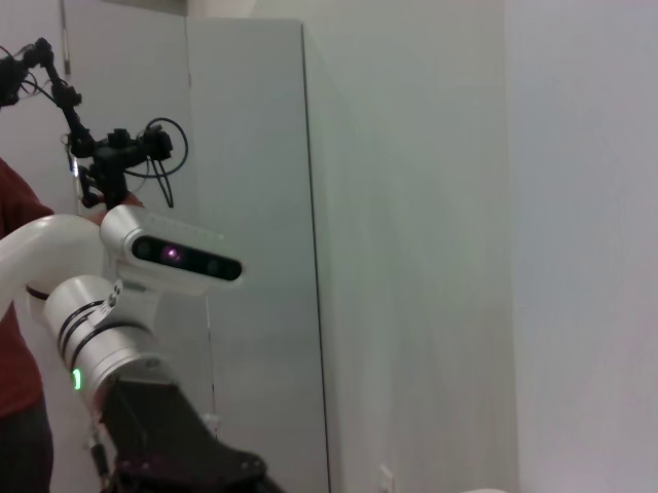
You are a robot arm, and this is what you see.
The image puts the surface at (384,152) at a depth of 156 centimeters.
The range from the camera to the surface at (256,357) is 212 centimeters.
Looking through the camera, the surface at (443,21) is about 126 centimeters away.
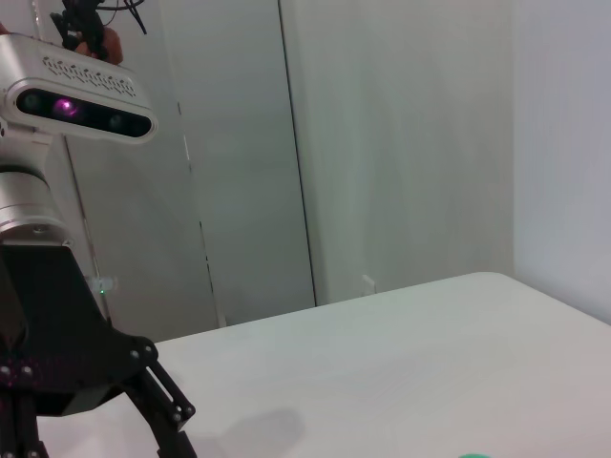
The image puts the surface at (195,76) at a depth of 189 centimeters.
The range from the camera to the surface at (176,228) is 200 centimeters.
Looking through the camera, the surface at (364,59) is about 141 centimeters away.
